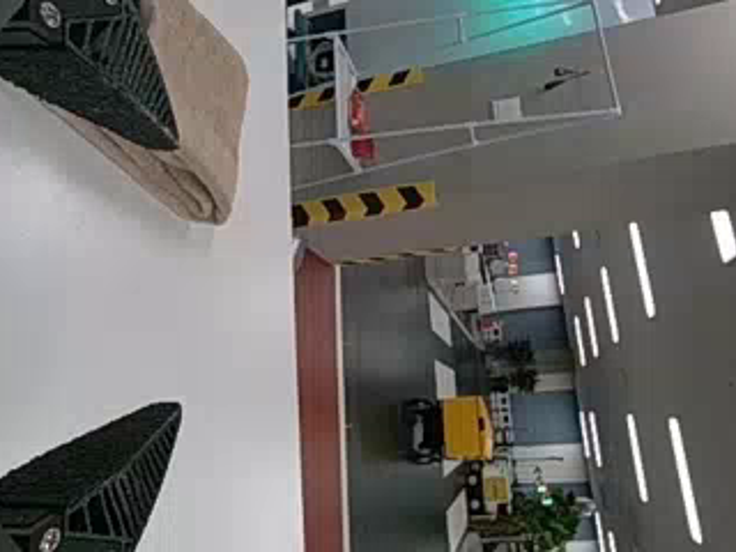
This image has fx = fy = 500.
Seen from the camera, the spot at (83, 247) lies at a depth of 0.34 metres.
The range from the camera to the spot at (456, 272) is 7.02 metres.
The scene depth at the spot at (146, 244) is 0.40 metres.
The distance from the spot at (502, 139) to the spot at (456, 272) is 4.97 metres.
Seen from the camera, the spot at (502, 139) lies further off than the spot at (106, 187) by about 1.75 metres.
